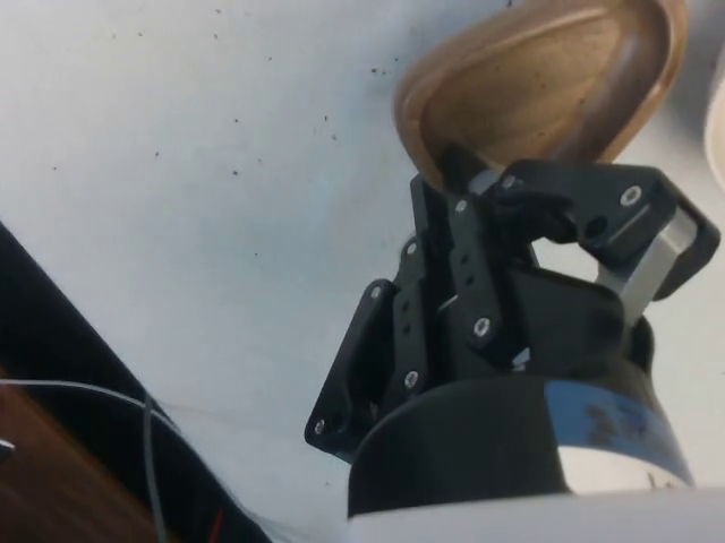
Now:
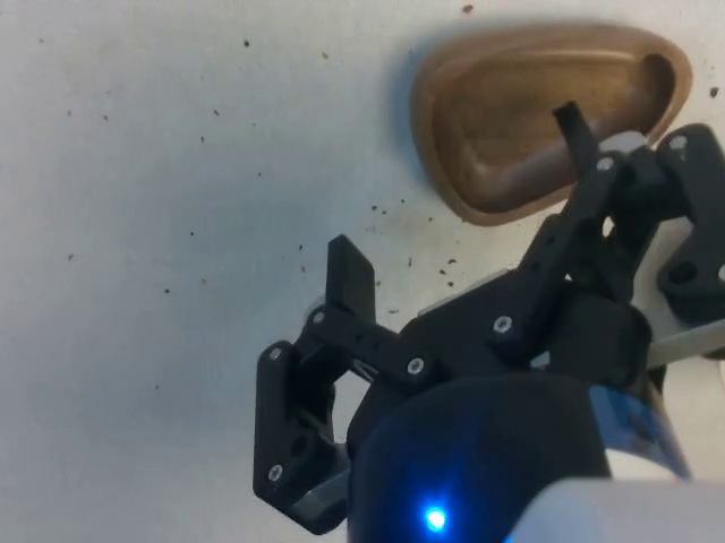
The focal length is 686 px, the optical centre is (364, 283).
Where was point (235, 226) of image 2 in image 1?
[267, 108]
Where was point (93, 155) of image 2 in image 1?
[143, 67]
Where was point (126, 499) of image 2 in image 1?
[265, 348]
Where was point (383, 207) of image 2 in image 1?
[383, 68]
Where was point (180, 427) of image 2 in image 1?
[285, 286]
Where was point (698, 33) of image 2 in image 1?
out of view
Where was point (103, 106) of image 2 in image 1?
[136, 25]
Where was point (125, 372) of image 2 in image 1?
[228, 245]
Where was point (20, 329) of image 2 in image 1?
[144, 218]
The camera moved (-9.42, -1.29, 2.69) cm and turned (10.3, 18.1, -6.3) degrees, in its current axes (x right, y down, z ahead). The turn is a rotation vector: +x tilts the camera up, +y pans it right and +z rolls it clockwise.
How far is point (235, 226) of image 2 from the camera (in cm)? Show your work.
In image 1: (267, 108)
Lens distortion: small
Without the rotation = (267, 108) rotated by (-10.3, -18.1, 6.3) degrees = (50, 203)
Disparity in x = 50 - 235 = -185 px
Pixels from centre = 50 - 364 = -314 px
Depth = (focal length * move right - pixels from centre * move ahead) / disparity = (686 * (-9.42) - (-314) * 2.69) / (-185) = (-6462.12 - (-844.66)) / (-185) = -5617.46 / (-185) = 30.4 cm
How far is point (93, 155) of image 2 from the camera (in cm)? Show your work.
In image 1: (143, 67)
Lens distortion: small
Without the rotation = (143, 67) rotated by (-10.3, -18.1, 6.3) degrees = (-92, 136)
Disparity in x = -92 - 93 = -185 px
Pixels from centre = -92 - 364 = -456 px
Depth = (focal length * move right - pixels from centre * move ahead) / disparity = (686 * (-9.42) - (-456) * 2.69) / (-185) = (-6462.12 - (-1226.64)) / (-185) = -5235.48 / (-185) = 28.3 cm
